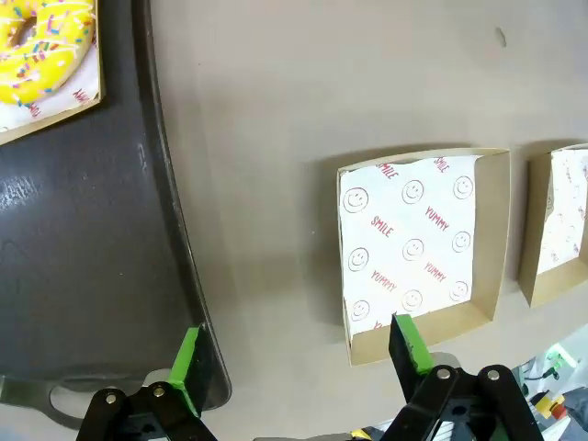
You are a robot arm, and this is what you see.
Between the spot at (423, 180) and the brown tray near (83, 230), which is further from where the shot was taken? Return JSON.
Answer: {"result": "spot at (423, 180)"}
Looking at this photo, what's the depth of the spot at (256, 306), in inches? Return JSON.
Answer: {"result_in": 9.1}
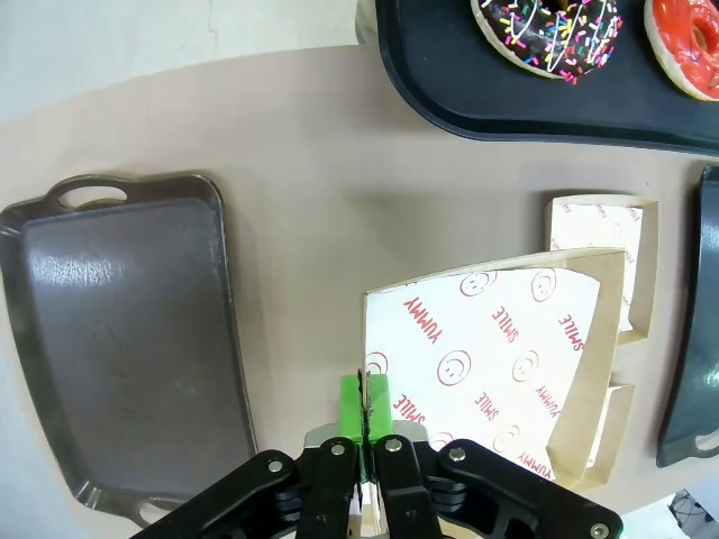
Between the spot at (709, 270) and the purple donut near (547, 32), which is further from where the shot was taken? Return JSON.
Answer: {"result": "spot at (709, 270)"}
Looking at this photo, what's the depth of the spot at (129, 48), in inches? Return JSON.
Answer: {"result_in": 12.2}
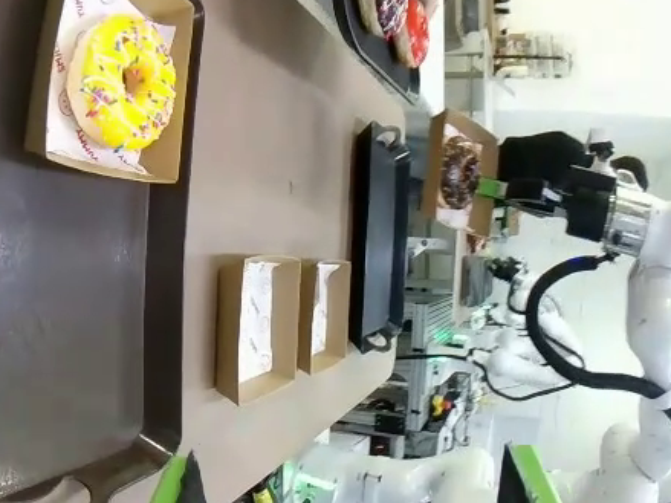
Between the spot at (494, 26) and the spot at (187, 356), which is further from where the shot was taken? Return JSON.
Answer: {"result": "spot at (494, 26)"}
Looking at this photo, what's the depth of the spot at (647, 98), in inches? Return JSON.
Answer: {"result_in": 152.2}
